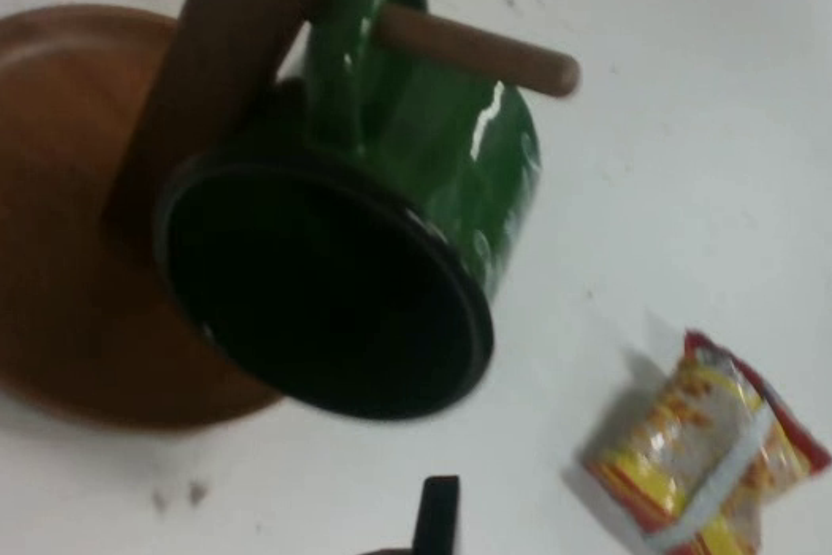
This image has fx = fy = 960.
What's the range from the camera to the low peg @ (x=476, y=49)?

20.9 cm

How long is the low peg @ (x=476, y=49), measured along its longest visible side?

4.7 cm

